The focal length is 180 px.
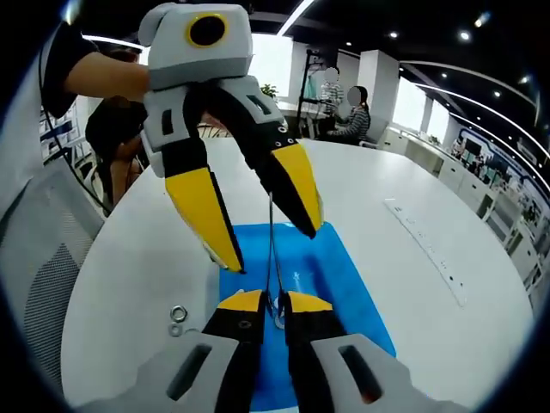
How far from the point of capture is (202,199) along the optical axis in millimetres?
73

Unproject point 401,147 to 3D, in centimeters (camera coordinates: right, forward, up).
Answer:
(204.5, 231.0, 101.6)

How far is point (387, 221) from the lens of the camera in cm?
30.2

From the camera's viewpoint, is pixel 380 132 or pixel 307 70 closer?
pixel 307 70

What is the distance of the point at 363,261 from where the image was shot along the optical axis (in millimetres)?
223

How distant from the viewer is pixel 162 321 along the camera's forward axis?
0.131 meters

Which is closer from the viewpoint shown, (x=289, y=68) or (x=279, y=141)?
(x=279, y=141)

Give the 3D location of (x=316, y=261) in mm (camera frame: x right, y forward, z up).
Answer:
(49, 210, -62)

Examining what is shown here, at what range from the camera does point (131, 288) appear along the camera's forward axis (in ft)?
0.486

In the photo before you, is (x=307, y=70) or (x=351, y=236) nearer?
(x=351, y=236)

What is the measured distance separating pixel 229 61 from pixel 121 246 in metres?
0.269

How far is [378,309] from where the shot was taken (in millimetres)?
163

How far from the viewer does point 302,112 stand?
73.05 inches

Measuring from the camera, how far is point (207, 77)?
0.098 metres

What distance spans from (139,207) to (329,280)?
1.080 feet

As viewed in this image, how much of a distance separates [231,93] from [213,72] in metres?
0.023

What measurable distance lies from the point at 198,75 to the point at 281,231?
0.548 ft
